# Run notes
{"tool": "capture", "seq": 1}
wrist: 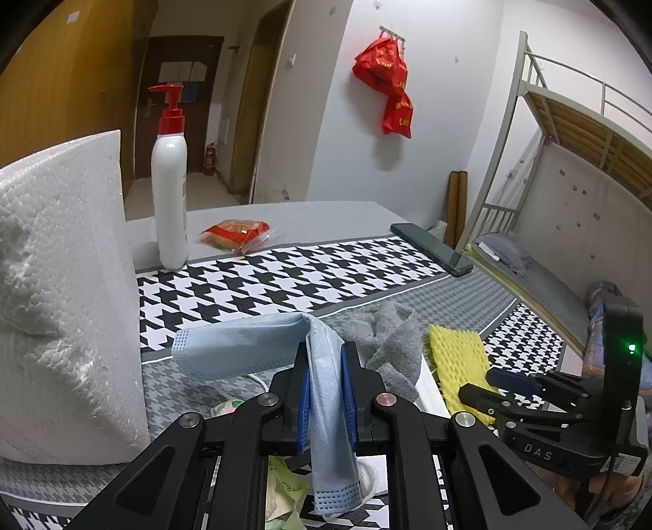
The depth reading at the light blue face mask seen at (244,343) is 11.6 centimeters.
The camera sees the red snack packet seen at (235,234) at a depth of 30.9 centimeters.
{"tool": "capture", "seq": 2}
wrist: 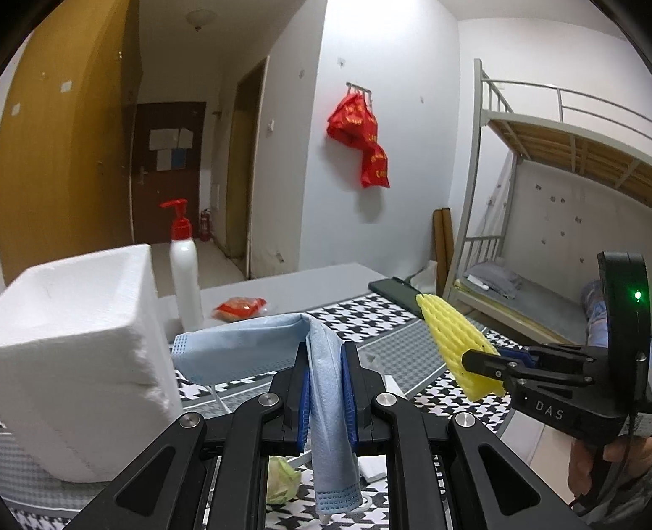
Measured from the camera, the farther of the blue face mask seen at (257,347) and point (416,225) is point (416,225).
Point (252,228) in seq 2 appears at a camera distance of 211.1 centimeters.
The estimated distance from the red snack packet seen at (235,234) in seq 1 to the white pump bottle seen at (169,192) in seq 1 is 11.0 centimeters.
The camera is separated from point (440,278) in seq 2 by 223.8 centimeters.
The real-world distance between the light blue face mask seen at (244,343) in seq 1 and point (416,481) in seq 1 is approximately 9.7 centimeters.
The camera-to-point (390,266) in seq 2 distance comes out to 203.9 centimeters.
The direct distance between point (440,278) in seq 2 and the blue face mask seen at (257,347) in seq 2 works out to 239.1 centimeters.
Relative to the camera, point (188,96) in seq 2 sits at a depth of 271.5 centimeters.
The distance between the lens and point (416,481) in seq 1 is 4.0 centimeters.
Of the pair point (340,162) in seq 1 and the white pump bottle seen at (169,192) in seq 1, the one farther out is point (340,162) in seq 1.
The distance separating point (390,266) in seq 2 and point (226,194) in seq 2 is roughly 189.5 centimeters.
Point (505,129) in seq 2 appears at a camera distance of 111.1 centimeters.
